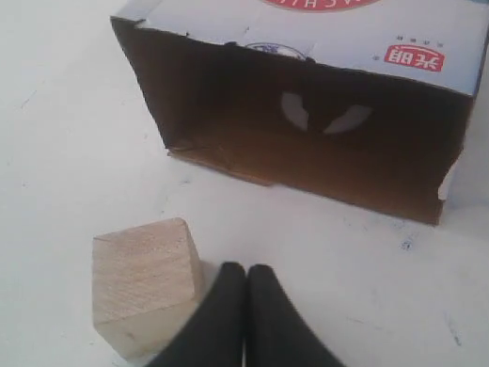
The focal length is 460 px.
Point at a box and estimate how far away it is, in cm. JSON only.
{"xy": [327, 83], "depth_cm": 45.0}
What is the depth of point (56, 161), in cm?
43.2
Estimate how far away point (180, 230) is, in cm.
29.8
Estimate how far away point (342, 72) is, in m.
0.267
